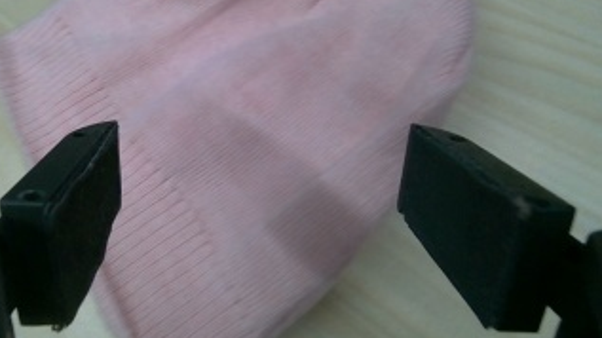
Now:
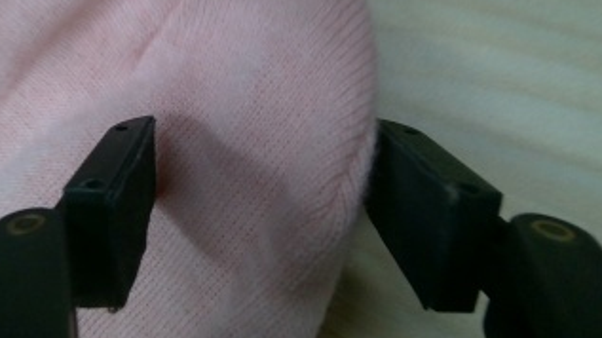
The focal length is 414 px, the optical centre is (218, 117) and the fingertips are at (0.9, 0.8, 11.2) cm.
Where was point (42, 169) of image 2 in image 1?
[222, 71]
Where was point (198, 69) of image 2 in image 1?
[354, 14]
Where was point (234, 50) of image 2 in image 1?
[382, 5]
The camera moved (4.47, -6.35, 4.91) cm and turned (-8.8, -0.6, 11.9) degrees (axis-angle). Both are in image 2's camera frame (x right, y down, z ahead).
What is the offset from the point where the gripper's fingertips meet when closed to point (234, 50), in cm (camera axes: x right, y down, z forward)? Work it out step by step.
In image 1: (382, 5)
Lens distortion: small
Corrected for the turn = (382, 5) rotated by (8.8, 0.6, -11.9) degrees = (362, -102)
Parallax in y = -102 - 50 = -152 px
Pixels from centre = -102 - 117 = -219 px
Depth = (focal length * move down - pixels from centre * move ahead) / parallax = (414 * (-6.35) - (-219) * 4.91) / (-152) = (-2628.9 - (-1075.29)) / (-152) = -1553.61 / (-152) = 10.2 cm
Right of the camera = (x - centre x) * depth / focal length = (234 - 218) * 10.2 / 414 = 0.4 cm
Down from the camera = (y - centre y) * depth / focal length = (50 - 117) * 10.2 / 414 = -1.7 cm
From the fingertips = (right, down, depth) - fingertips = (0.4, -1.7, 10.2) - (0.9, 0.8, 11.2) = (-0.5, -2.5, -1.0) cm
Between the fingers? no
